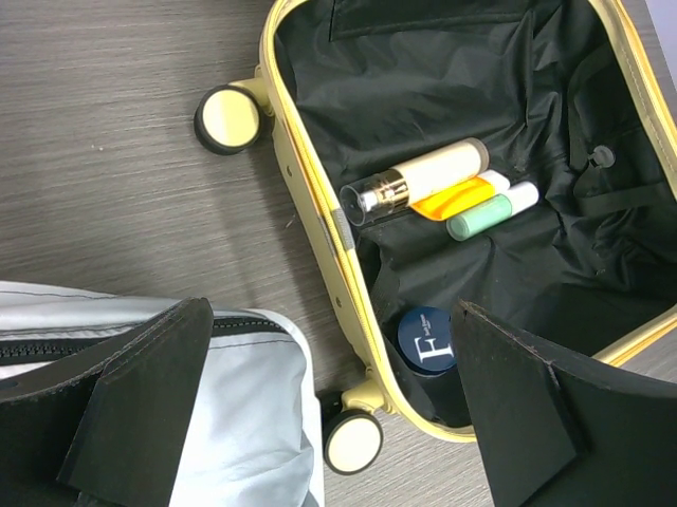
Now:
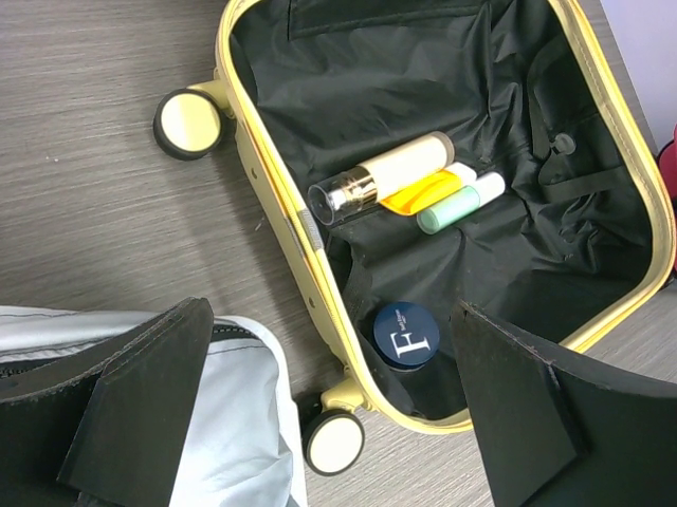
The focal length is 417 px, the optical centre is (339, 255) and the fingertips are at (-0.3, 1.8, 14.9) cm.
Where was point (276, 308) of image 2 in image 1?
[302, 305]
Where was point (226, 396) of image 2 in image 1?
[254, 388]
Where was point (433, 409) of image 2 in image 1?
[454, 416]
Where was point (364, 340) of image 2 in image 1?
[388, 343]
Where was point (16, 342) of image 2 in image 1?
[60, 320]
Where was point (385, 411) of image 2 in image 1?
[406, 414]
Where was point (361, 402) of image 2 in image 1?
[381, 404]
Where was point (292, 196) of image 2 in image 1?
[326, 195]
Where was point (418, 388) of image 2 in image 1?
[439, 394]
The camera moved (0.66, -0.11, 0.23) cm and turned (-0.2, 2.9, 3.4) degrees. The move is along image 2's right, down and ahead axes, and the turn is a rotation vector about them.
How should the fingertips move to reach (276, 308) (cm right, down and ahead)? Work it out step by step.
In image 1: (302, 305)
Lens distortion: small
With the camera's turn undone = (302, 305) rotated by (0.2, -2.9, -3.4) degrees = (284, 307)
Parallax in x = 284 - 276 = 8 px, too small to triangulate
Depth by eye ≈ 39.0 cm
Right of the camera = (x - centre x) · depth / focal length = (276 - 339) · 39.0 / 417 = -5.9 cm
Down from the camera = (y - centre y) · depth / focal length = (308 - 255) · 39.0 / 417 = 5.0 cm
Offset = (right, down, depth) - fingertips = (-5.9, 5.0, 39.0) - (-0.3, 1.8, 14.9) = (-5.6, 3.2, 24.1) cm
Between the fingers? no
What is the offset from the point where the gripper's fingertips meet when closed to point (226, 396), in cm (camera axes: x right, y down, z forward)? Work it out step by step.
In image 1: (254, 388)
Lens distortion: small
With the camera's turn undone = (254, 388) rotated by (0.2, -2.9, -3.4) degrees = (240, 393)
Parallax in x = 240 - 226 = 14 px
Pixels from centre = 240 - 339 = -99 px
Depth = (focal length · move right - pixels from centre · move ahead) / parallax = (417 · 0.66 - (-99) · 0.23) / 14 = (275.22 - (-22.77)) / 14 = 297.99 / 14 = 21.3 cm
Right of the camera = (x - centre x) · depth / focal length = (226 - 339) · 21.3 / 417 = -5.8 cm
Down from the camera = (y - centre y) · depth / focal length = (396 - 255) · 21.3 / 417 = 7.2 cm
Offset = (right, down, depth) - fingertips = (-5.8, 7.2, 21.3) - (-0.3, 1.8, 14.9) = (-5.5, 5.4, 6.4) cm
Between the fingers? no
